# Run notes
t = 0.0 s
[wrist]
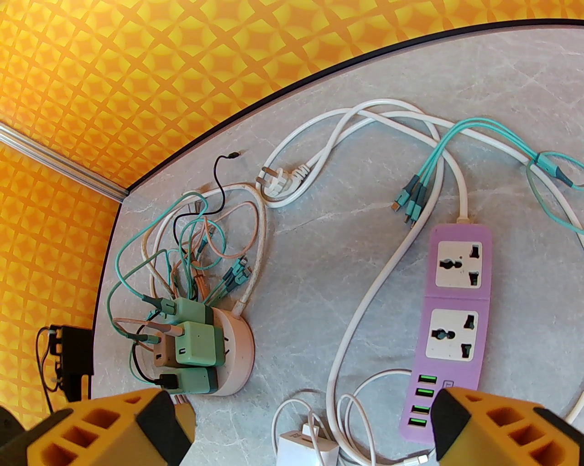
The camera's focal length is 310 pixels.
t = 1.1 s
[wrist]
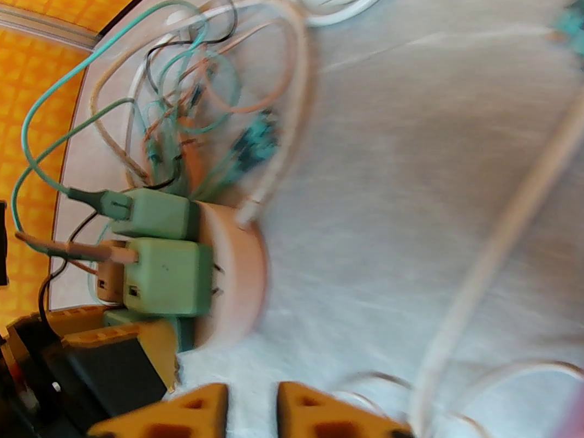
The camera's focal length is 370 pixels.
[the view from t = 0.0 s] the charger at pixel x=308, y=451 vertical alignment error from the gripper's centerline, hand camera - down 153 millimetres
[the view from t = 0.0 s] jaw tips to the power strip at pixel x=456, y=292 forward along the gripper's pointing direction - 92 millimetres
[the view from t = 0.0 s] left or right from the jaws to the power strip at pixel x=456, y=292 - right
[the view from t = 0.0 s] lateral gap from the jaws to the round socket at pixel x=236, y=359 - left 59 millimetres
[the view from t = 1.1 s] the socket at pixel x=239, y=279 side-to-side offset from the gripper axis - left 3 millimetres
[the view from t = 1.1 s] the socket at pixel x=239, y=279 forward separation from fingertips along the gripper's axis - 103 millimetres
